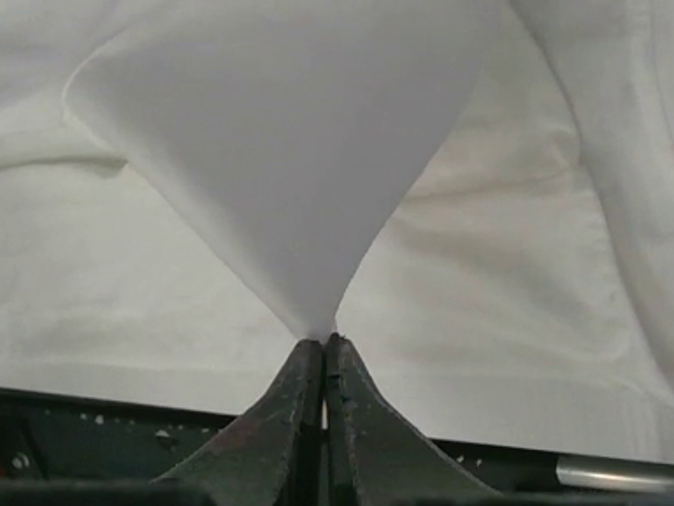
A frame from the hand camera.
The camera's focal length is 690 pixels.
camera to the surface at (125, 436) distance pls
about 49.7 cm
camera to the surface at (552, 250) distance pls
about 27.6 cm
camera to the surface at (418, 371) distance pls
about 34.2 cm
